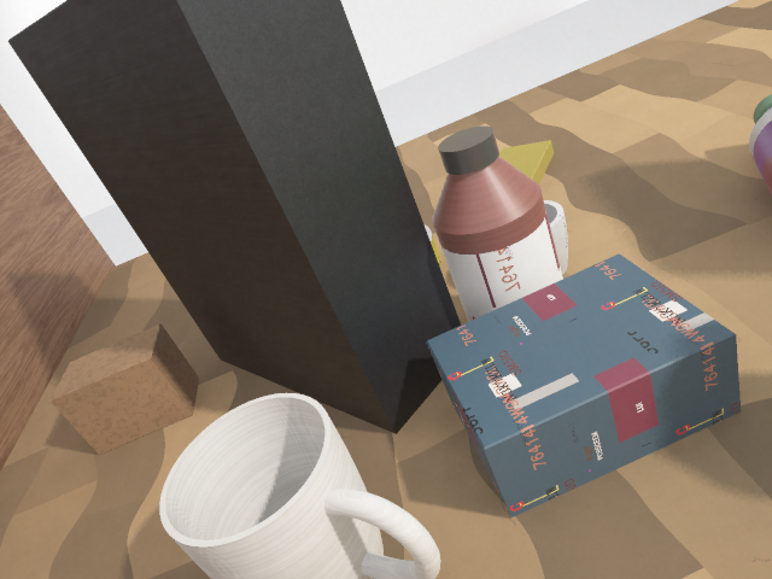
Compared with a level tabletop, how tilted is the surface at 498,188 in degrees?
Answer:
55°.
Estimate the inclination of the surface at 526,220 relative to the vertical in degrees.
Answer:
1°.
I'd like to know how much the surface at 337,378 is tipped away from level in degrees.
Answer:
90°.
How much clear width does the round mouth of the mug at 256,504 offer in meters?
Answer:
0.071 metres.
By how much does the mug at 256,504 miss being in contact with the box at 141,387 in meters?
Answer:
0.147 metres.
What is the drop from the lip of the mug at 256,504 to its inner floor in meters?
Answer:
0.076 metres.
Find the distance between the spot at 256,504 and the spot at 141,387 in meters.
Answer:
0.161 metres.
